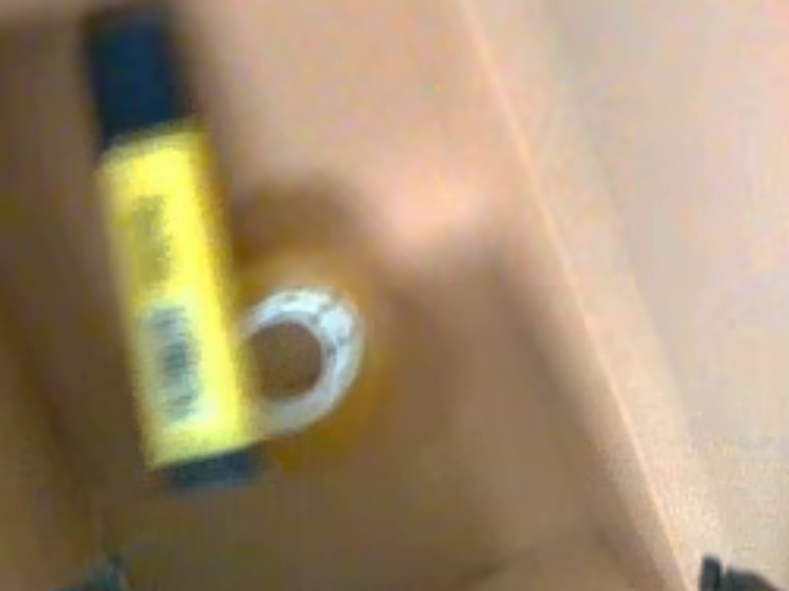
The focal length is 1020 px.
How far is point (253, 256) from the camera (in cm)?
27.6
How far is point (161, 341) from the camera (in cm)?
25.2
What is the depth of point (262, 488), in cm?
28.2
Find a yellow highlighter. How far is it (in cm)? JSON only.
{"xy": [158, 180], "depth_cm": 25.2}
